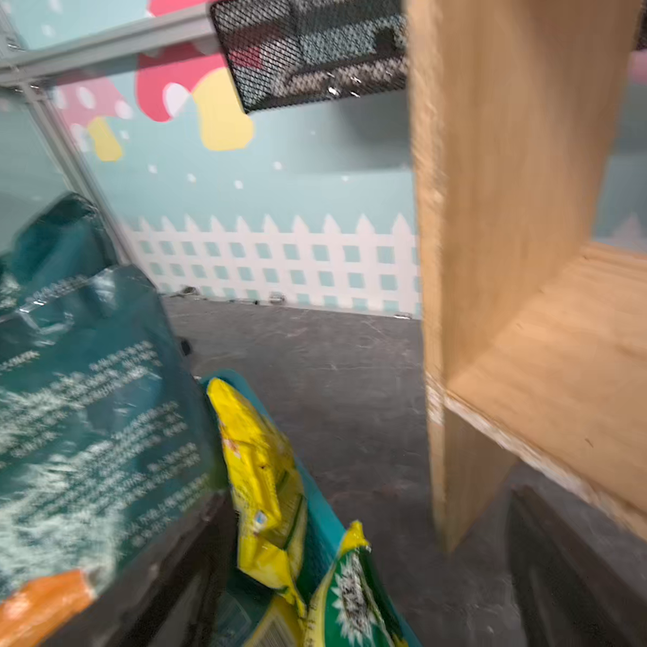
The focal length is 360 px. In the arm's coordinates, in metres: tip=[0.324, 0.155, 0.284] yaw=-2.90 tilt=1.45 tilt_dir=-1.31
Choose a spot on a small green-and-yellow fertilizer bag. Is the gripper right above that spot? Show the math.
Small green-and-yellow fertilizer bag: at (347, 594)
Spot straight below the gripper: (391, 625)
Gap right in the picture ≈ -0.028 m
Gap up in the picture ≈ 0.033 m
Picture right, in the arm's axes = (cos(yaw), sin(yaw)) = (cos(-2.90), sin(-2.90)) = (-0.971, -0.239)
Picture up, in the arm's axes = (-sin(yaw), cos(yaw)) = (0.239, -0.971)
Move = gap right × picture right + gap up × picture up = -0.028 × (-0.971, -0.239) + 0.033 × (0.239, -0.971) = (0.035, -0.025) m
New position = tip + move = (0.324, 0.155) + (0.035, -0.025) = (0.359, 0.130) m
Length of the move = √(0.035² + (-0.025)²) = 0.043 m
Lined up (within 0.02 m)? 0.043 ≥ 0.02, so no
